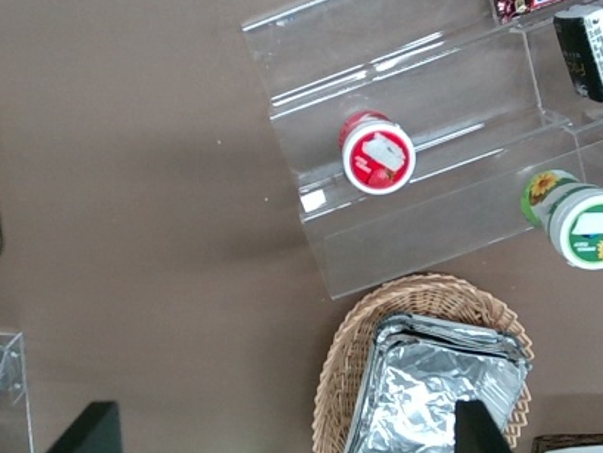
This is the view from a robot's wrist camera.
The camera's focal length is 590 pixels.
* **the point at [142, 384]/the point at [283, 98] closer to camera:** The point at [283, 98].
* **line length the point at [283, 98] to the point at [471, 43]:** 18.9cm.
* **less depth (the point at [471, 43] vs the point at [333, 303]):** The point at [471, 43].
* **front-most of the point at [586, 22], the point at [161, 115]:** The point at [586, 22].
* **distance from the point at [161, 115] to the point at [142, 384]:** 30.7cm.
